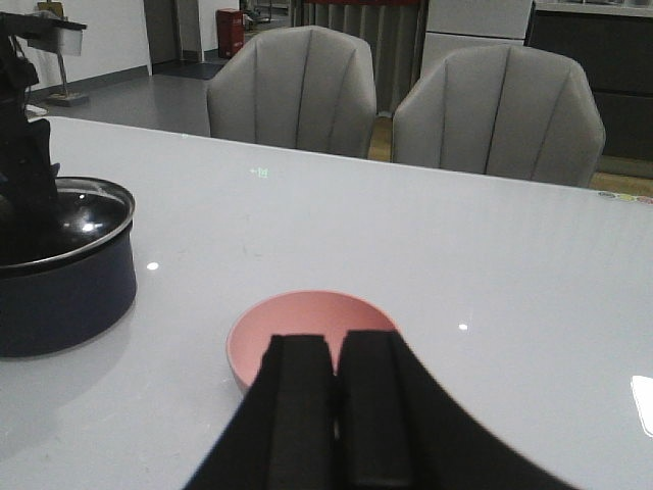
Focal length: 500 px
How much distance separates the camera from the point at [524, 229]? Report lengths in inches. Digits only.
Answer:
27
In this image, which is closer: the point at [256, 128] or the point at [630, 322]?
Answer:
point at [630, 322]
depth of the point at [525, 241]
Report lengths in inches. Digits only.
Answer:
26
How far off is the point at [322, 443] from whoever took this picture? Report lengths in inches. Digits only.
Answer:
3
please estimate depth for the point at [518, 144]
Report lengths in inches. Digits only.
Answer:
48
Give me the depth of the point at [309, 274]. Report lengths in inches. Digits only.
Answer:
22
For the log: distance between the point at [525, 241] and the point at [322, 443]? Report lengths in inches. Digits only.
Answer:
25
